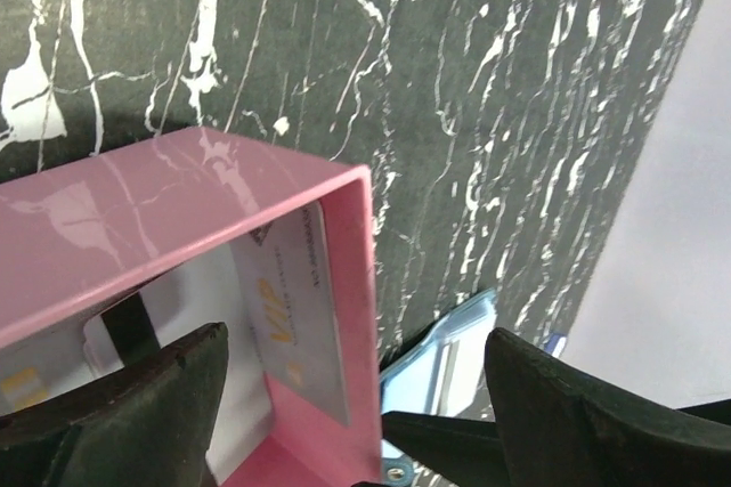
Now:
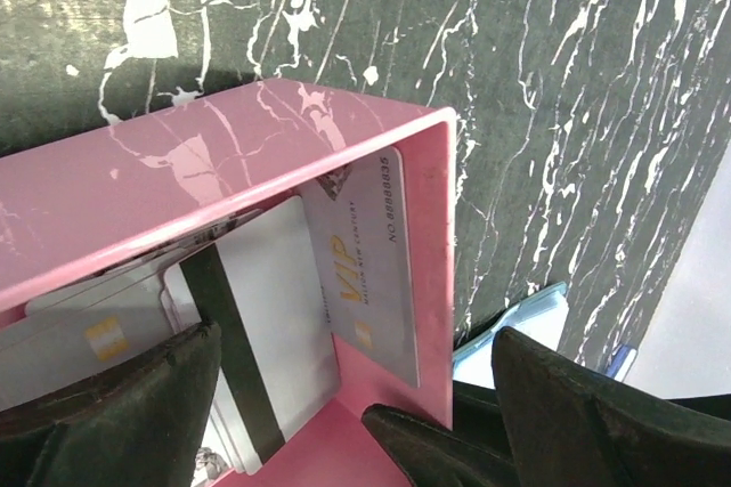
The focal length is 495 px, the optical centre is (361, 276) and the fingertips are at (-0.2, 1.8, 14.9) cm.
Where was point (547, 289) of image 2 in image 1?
[477, 296]
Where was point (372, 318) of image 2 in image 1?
[301, 358]
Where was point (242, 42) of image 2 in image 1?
[138, 112]
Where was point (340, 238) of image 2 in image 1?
[267, 282]
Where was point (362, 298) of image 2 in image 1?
[291, 339]
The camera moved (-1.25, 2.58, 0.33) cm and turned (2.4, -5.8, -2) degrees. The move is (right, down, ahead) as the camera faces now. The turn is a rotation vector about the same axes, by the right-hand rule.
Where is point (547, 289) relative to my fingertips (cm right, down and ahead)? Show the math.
Same point in image 1: (477, 296)
Lens distortion: small
With the camera's turn undone = (477, 296) rotated by (-2.4, 5.8, 2) degrees = (531, 323)
Shift in y = 323 - 289 = 34 px
Pixels from centre = 323 - 276 = 47 px
Depth = (focal length * move down - pixels from centre * move ahead) / shift = (495 * 2.58 - 47 * 0.33) / 34 = (1277.1 - 15.51) / 34 = 1261.59 / 34 = 37.1 cm
Right of the camera = (x - centre x) * depth / focal length = (547 - 361) * 37.1 / 495 = 13.9 cm
Down from the camera = (y - centre y) * depth / focal length = (289 - 276) * 37.1 / 495 = 1.0 cm
Offset = (right, down, depth) - fingertips = (13.9, 1.0, 37.1) - (-0.2, 1.8, 14.9) = (14.1, -0.8, 22.2) cm
Is that point where the fingertips would close? no
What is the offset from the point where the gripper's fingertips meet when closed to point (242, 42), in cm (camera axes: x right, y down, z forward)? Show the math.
Same point in image 1: (138, 112)
Lens distortion: small
With the camera's turn undone = (138, 112) rotated by (-2.4, 5.8, 2) degrees = (203, 134)
Shift in y = 134 - 42 = 92 px
Pixels from centre = 134 - 276 = -142 px
Depth = (focal length * move down - pixels from centre * move ahead) / shift = (495 * 2.58 - (-142) * 0.33) / 92 = (1277.1 - (-46.86)) / 92 = 1323.96 / 92 = 14.4 cm
Right of the camera = (x - centre x) * depth / focal length = (242 - 361) * 14.4 / 495 = -3.5 cm
Down from the camera = (y - centre y) * depth / focal length = (42 - 276) * 14.4 / 495 = -6.8 cm
Offset = (right, down, depth) - fingertips = (-3.5, -6.8, 14.4) - (-0.2, 1.8, 14.9) = (-3.3, -8.6, -0.5) cm
Is that point where the fingertips would close? no
